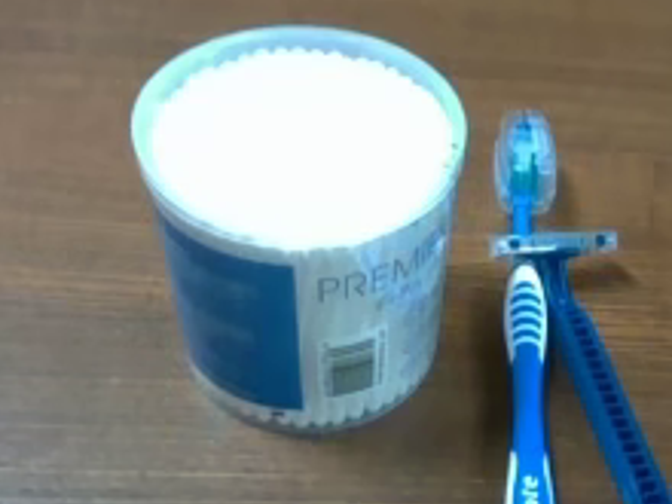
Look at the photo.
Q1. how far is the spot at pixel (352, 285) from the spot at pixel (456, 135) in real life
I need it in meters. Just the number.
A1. 0.048

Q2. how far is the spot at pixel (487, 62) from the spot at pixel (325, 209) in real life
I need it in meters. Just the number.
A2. 0.201

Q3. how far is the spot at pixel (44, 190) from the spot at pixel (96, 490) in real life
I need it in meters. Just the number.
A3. 0.122

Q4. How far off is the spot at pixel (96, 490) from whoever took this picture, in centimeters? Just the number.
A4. 27.3

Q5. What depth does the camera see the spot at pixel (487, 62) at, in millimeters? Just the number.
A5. 415

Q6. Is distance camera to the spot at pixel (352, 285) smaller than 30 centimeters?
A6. yes

